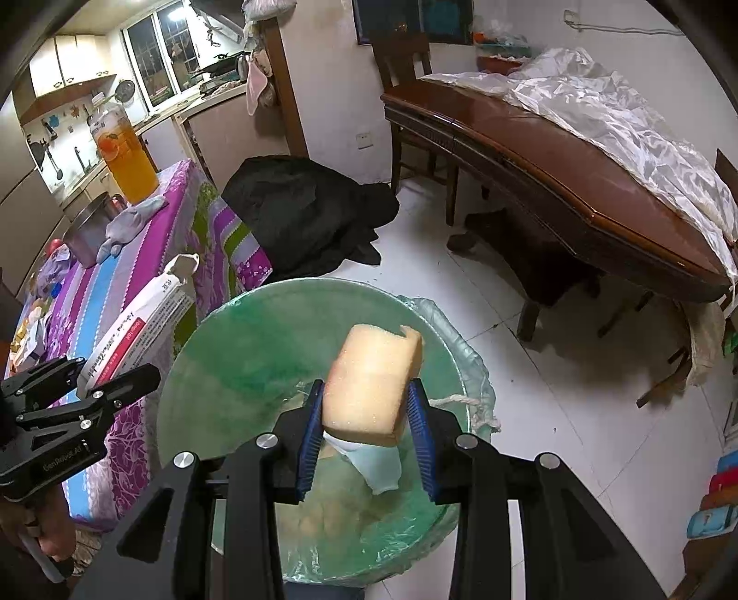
pixel (293, 159)-pixel (388, 369) closer to camera: pixel (388, 369)
pixel (164, 145) depth value (inches): 76.7
camera-to-pixel (471, 325) distance (inches): 40.0
depth of pixel (546, 232) (inches): 13.3
